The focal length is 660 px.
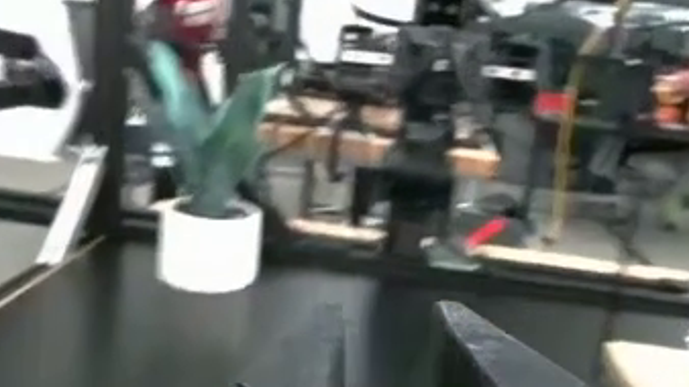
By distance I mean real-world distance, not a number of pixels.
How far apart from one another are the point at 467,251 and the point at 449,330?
737 mm

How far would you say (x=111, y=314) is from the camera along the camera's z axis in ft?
2.026

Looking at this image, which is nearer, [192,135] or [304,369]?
[304,369]

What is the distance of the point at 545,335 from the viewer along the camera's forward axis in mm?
680

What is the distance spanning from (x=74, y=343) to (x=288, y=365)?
0.533 meters

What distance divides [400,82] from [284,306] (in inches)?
10.15

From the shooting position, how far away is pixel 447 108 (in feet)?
1.978

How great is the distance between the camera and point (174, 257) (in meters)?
0.668

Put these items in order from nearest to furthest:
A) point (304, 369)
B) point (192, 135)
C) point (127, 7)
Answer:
1. point (304, 369)
2. point (192, 135)
3. point (127, 7)

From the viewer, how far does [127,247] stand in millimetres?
824

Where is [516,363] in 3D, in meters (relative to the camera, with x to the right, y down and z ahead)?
(0.021, 0.021, 0.082)

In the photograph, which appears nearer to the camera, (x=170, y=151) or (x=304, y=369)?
(x=304, y=369)

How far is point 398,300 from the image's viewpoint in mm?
739

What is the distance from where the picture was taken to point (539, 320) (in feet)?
2.359

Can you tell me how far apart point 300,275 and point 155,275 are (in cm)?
16.6

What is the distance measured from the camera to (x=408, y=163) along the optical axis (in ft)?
2.401

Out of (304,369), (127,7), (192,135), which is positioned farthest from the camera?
(127,7)

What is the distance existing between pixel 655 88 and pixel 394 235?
329.4 centimetres

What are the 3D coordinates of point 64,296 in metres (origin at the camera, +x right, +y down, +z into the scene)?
(-0.276, 0.102, 0.650)

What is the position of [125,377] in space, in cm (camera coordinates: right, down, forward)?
(-17.0, 14.3, 50.8)

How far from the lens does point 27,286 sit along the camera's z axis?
2.171 ft

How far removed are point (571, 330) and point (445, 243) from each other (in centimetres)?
18.1
